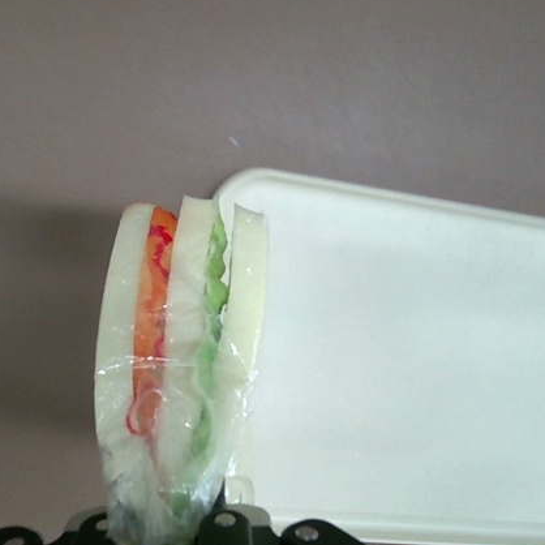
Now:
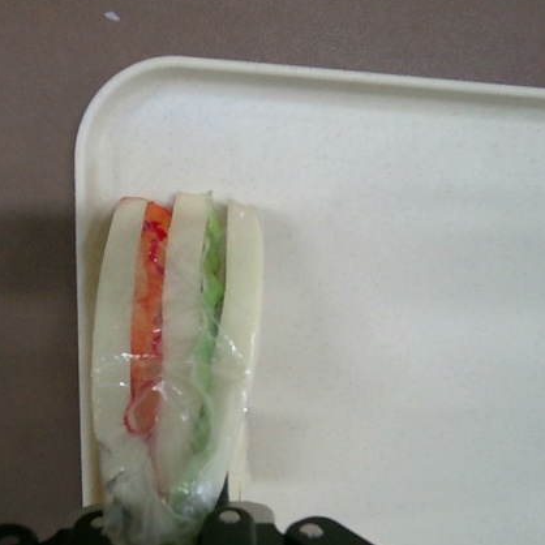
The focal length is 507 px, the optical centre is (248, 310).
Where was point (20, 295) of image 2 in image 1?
hidden
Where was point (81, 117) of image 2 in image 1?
[210, 194]
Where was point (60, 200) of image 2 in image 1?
hidden
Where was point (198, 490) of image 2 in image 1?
moved
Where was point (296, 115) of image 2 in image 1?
[326, 204]
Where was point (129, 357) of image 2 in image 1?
moved
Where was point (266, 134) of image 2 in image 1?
[309, 213]
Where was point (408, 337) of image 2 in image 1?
[374, 331]
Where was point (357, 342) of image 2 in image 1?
[345, 332]
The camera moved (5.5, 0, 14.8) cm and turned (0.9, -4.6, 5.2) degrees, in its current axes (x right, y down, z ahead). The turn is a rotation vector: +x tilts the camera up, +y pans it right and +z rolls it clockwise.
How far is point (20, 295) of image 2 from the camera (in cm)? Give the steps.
In image 1: hidden, so can't triangulate
Depth ≈ 19.2 cm
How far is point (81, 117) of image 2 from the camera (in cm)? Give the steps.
In image 1: (210, 194)
Lens distortion: small
With the camera's turn undone = (210, 194) rotated by (-0.9, 4.6, -5.2) degrees = (241, 205)
Shift in x = 241 - 81 = 160 px
Pixels from centre = 241 - 248 = -7 px
Depth = (focal length · move right - pixels from centre · move ahead) / shift = (507 · 5.5 - (-7) · 14.8) / 160 = (2788.5 - (-103.6)) / 160 = 2892.1 / 160 = 18.1 cm
